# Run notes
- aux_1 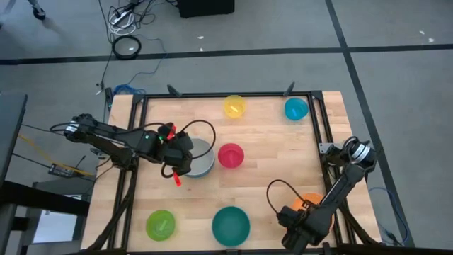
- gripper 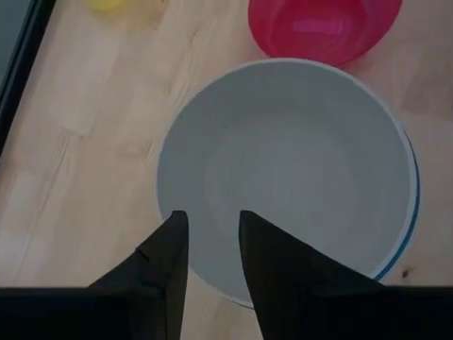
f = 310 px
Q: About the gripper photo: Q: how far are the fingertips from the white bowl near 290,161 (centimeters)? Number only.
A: 16.0
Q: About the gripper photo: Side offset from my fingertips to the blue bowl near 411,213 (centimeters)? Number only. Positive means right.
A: +11.6
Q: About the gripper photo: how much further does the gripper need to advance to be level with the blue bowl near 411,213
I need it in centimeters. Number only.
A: 5.8
